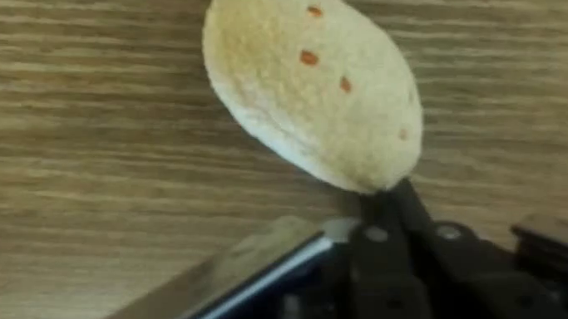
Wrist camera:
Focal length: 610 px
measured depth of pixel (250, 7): 14 cm.
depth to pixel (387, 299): 10 cm.
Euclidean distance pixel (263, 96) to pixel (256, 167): 4 cm.
